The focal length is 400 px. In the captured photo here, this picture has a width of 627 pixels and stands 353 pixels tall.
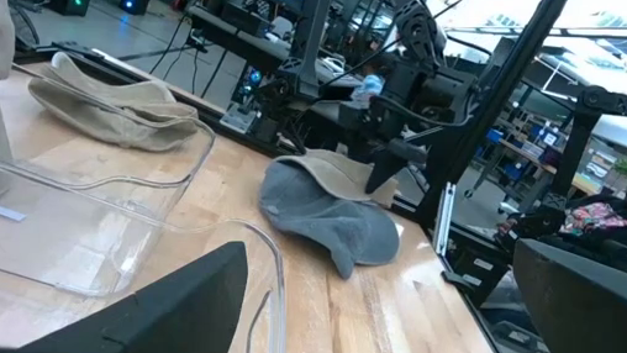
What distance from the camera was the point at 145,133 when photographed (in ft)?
1.828

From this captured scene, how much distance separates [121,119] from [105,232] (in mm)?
225

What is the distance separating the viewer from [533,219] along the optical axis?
0.839 metres

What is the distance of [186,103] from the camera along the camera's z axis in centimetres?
78.6

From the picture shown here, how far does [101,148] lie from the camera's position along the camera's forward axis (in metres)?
0.500

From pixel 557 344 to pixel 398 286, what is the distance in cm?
46.1

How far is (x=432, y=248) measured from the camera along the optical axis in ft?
2.375

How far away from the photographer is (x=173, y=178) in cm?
51.6

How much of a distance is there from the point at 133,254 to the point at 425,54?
0.465m

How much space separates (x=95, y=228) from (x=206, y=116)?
0.417 meters

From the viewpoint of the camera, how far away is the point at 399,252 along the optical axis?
631 mm

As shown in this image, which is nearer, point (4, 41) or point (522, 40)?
point (4, 41)

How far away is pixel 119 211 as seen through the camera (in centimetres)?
40.6

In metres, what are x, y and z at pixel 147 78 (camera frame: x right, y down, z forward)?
(-0.316, -0.187, 0.787)

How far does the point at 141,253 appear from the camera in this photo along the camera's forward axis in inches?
14.40

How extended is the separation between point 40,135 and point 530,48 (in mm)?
760

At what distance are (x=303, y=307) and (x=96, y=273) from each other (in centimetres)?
18.6

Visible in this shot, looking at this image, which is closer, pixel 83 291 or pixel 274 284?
pixel 83 291

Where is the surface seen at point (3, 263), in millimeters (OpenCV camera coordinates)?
(-219, 62, 294)

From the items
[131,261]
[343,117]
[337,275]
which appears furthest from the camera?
[343,117]

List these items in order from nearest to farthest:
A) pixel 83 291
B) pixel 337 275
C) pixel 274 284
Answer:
pixel 83 291, pixel 274 284, pixel 337 275

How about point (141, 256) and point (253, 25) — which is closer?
point (141, 256)

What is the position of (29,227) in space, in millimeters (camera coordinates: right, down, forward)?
(-229, 41, 334)
